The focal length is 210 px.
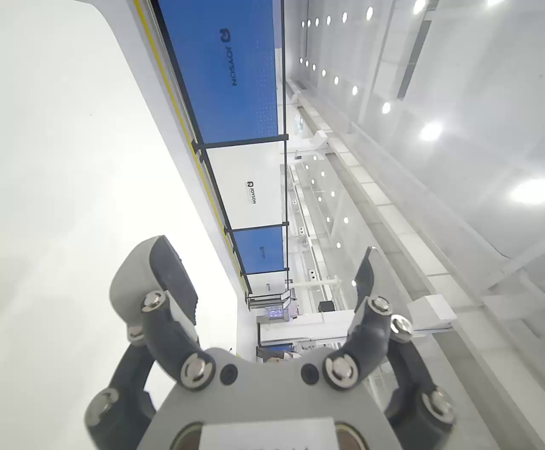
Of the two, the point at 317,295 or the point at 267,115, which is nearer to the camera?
the point at 267,115

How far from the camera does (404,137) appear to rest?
11.633 ft

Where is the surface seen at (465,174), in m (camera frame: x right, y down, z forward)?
(2.832, -0.926, 2.739)

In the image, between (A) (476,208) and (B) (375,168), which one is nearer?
(A) (476,208)

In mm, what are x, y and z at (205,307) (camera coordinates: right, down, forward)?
(-191, 206, 559)

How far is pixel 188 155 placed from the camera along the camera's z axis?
6.809ft

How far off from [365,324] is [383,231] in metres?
5.060

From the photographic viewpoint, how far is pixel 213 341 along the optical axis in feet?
1.965

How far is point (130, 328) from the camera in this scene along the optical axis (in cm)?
8.0

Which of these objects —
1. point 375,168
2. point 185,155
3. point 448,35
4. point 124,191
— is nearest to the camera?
point 124,191

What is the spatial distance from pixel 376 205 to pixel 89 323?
4915 millimetres

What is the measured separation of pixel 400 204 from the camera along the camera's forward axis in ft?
13.342

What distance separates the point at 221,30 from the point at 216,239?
2.174 m

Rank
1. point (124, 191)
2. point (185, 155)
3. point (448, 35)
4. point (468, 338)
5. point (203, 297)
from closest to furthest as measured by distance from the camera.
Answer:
point (124, 191) → point (203, 297) → point (185, 155) → point (448, 35) → point (468, 338)

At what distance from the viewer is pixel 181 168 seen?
6.297ft

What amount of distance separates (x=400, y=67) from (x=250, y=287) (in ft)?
16.213

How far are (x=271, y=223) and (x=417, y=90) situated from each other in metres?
3.223

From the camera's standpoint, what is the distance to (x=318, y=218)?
20.189ft

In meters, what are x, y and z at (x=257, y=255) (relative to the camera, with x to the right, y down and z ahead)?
(-0.246, 0.328, 3.609)

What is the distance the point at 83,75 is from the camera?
233 millimetres

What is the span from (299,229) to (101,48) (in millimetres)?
5732

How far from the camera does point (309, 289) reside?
510.2 centimetres

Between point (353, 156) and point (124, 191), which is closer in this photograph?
point (124, 191)
